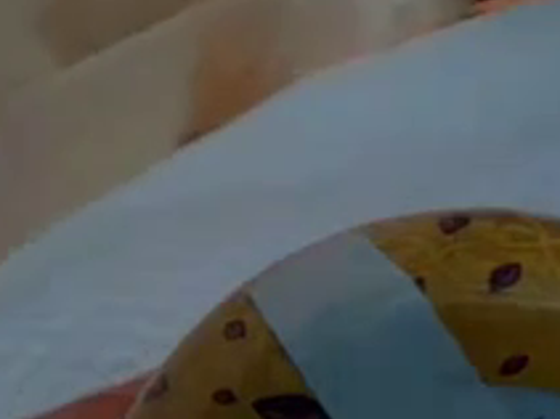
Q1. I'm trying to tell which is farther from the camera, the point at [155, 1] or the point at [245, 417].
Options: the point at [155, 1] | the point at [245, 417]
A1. the point at [155, 1]

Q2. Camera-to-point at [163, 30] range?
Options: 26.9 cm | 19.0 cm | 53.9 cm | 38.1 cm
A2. 26.9 cm

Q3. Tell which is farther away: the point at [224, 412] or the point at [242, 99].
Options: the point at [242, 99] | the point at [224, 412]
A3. the point at [242, 99]

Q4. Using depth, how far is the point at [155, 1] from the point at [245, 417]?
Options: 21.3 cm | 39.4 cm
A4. 21.3 cm

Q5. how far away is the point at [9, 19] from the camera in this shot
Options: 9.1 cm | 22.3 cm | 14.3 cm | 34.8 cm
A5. 22.3 cm

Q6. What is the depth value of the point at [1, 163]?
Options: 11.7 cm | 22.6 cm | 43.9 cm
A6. 22.6 cm

